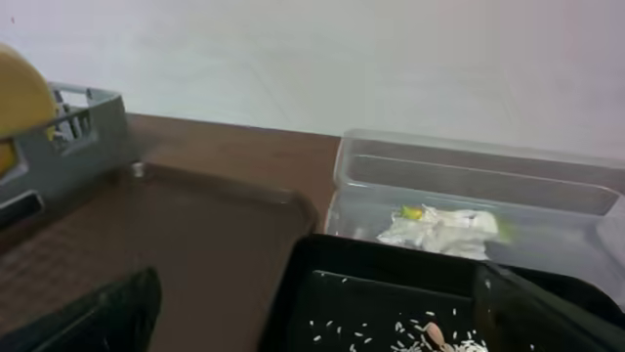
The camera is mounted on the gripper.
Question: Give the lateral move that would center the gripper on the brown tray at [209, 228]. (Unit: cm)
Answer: About 11.7 centimetres left, I think.

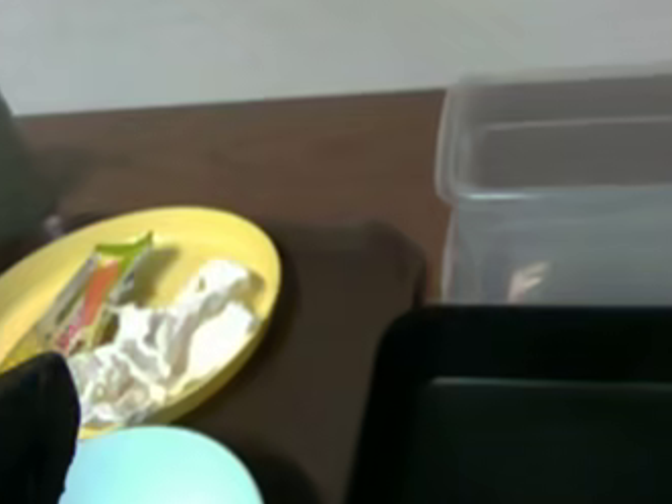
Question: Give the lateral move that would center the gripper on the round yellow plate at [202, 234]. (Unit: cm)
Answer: About 12.4 centimetres left, I think.

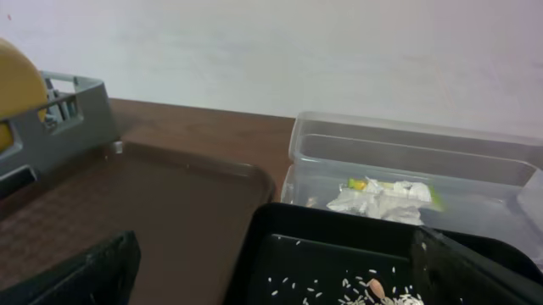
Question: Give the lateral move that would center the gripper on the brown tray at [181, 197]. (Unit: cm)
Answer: About 11.7 centimetres left, I think.

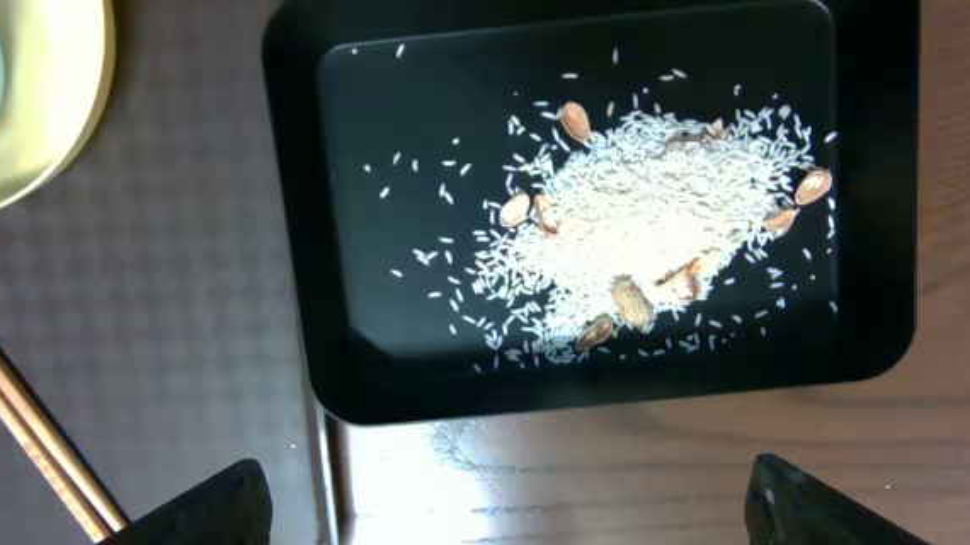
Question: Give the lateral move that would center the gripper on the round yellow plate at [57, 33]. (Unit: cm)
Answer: About 20.7 centimetres left, I think.

